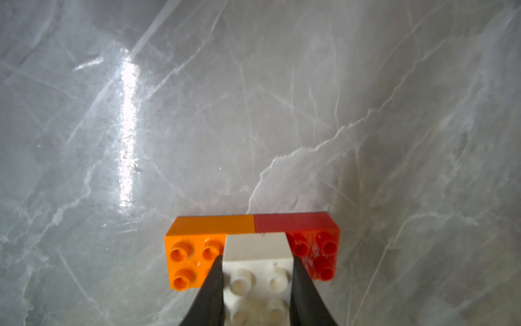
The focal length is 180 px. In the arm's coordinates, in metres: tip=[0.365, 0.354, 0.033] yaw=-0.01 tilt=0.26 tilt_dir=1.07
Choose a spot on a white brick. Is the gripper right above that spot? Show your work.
White brick: pixel (258, 245)
Where the gripper would land: (259, 266)
Offset right in the picture ≈ -0.001 m
Offset up in the picture ≈ 0.013 m
Picture right, in the arm's axes = (cos(yaw), sin(yaw)) = (cos(-0.01), sin(-0.01)) = (1.000, -0.010)
Picture up, in the arm's axes = (-sin(yaw), cos(yaw)) = (0.010, 1.000)
Move = offset right · picture right + offset up · picture up = -0.001 · (1.000, -0.010) + 0.013 · (0.010, 1.000) = (-0.001, 0.013) m
New position = tip + move = (0.365, 0.354) + (-0.001, 0.013) = (0.364, 0.367) m
Length of the move = √((-0.001)² + 0.013²) = 0.013 m
Lined up (within 0.02 m)? 0.013 < 0.02, so yes
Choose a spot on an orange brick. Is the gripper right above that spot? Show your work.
Orange brick: pixel (194, 254)
Where the gripper would land: (259, 266)
Offset right in the picture ≈ -0.034 m
Offset up in the picture ≈ 0.004 m
Picture right, in the arm's axes = (cos(yaw), sin(yaw)) = (cos(-0.01), sin(-0.01)) = (1.000, -0.010)
Picture up, in the arm's axes = (-sin(yaw), cos(yaw)) = (0.010, 1.000)
Move = offset right · picture right + offset up · picture up = -0.034 · (1.000, -0.010) + 0.004 · (0.010, 1.000) = (-0.034, 0.004) m
New position = tip + move = (0.365, 0.354) + (-0.034, 0.004) = (0.331, 0.358) m
Length of the move = √((-0.034)² + 0.004²) = 0.034 m
Lined up (within 0.02 m)? 0.034 ≥ 0.02, so no
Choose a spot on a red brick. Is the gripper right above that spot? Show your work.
Red brick: pixel (316, 248)
Where the gripper would land: (259, 266)
Offset right in the picture ≈ 0.033 m
Offset up in the picture ≈ 0.003 m
Picture right, in the arm's axes = (cos(yaw), sin(yaw)) = (cos(-0.01), sin(-0.01)) = (1.000, -0.010)
Picture up, in the arm's axes = (-sin(yaw), cos(yaw)) = (0.010, 1.000)
Move = offset right · picture right + offset up · picture up = 0.033 · (1.000, -0.010) + 0.003 · (0.010, 1.000) = (0.033, 0.003) m
New position = tip + move = (0.365, 0.354) + (0.033, 0.003) = (0.398, 0.357) m
Length of the move = √(0.033² + 0.003²) = 0.033 m
Lined up (within 0.02 m)? 0.033 ≥ 0.02, so no
